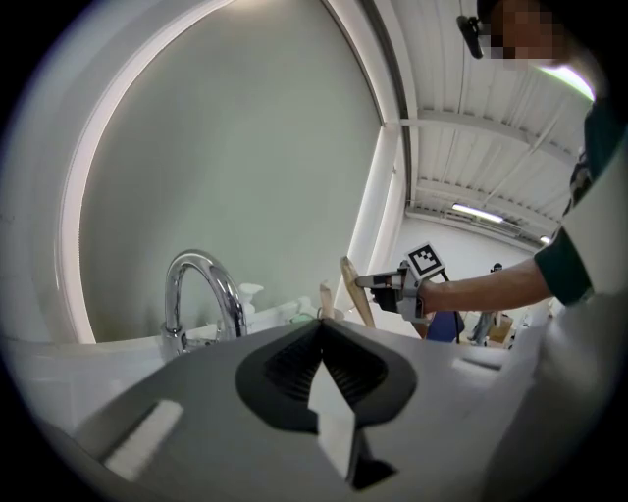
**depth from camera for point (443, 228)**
Depth: 355.6 centimeters.

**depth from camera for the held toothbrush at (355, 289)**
Depth: 34.2 centimeters.

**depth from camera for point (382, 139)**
Depth: 136.1 centimeters.

